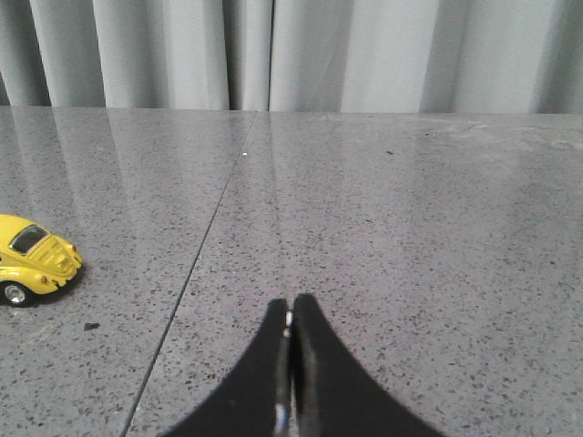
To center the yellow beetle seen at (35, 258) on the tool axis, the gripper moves 14.6 centimetres left and 4.5 centimetres down.
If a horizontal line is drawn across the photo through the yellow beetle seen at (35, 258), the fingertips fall below it.
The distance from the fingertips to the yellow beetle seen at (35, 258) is 20.0 centimetres.
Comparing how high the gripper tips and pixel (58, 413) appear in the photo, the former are higher.
